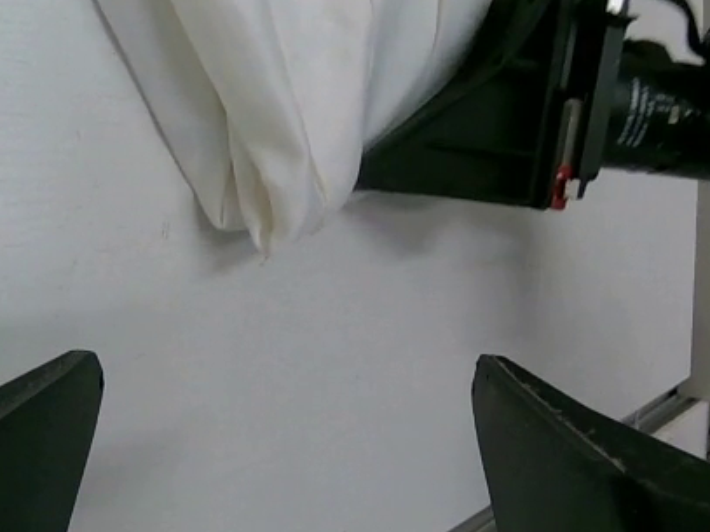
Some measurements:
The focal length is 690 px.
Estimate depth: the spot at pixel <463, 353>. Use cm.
42.0 cm.

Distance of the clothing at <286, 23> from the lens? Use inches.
10.6 in.

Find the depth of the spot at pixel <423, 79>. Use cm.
32.3 cm.

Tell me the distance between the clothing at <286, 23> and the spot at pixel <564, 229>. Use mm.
305 mm.

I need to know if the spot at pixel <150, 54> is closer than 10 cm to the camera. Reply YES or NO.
NO.

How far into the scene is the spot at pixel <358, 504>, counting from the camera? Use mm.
355 mm.

